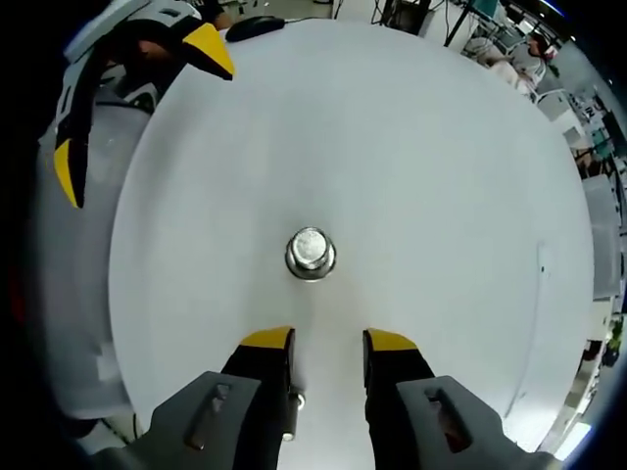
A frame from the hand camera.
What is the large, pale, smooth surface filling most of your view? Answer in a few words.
A white tabletop

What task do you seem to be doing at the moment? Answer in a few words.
Reaching for objects on a table

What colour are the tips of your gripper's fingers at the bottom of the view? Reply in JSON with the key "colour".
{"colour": "yellow"}

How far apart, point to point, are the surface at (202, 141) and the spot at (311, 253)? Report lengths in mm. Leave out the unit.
181

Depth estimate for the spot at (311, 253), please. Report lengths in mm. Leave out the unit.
95

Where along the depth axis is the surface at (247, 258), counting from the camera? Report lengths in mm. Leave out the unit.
158

